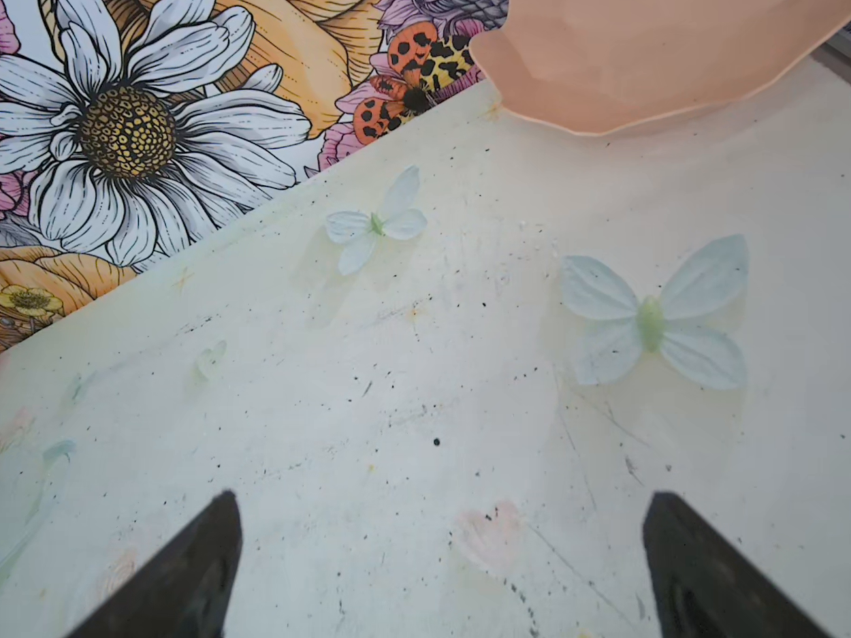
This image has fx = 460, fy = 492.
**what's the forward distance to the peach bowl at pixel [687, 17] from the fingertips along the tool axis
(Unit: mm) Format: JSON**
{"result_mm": 337}

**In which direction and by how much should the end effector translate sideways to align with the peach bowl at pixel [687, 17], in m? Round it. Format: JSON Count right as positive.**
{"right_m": 0.20}

